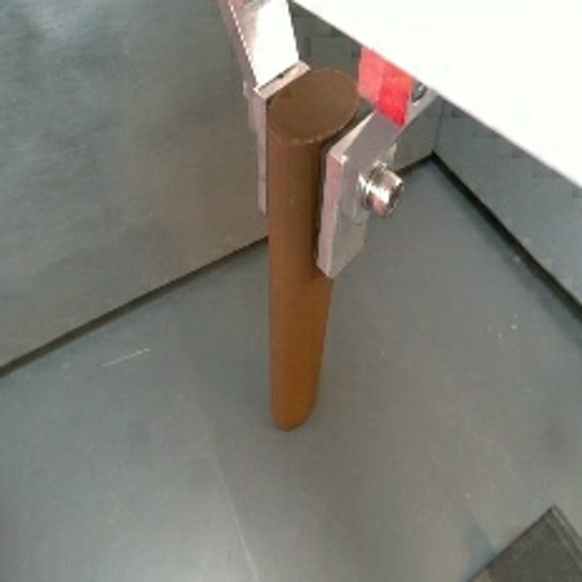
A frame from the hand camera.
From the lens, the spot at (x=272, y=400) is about 220 mm away.
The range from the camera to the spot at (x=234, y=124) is 282 mm.
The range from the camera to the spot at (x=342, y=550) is 201 mm.
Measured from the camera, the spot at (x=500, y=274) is 293 mm away.
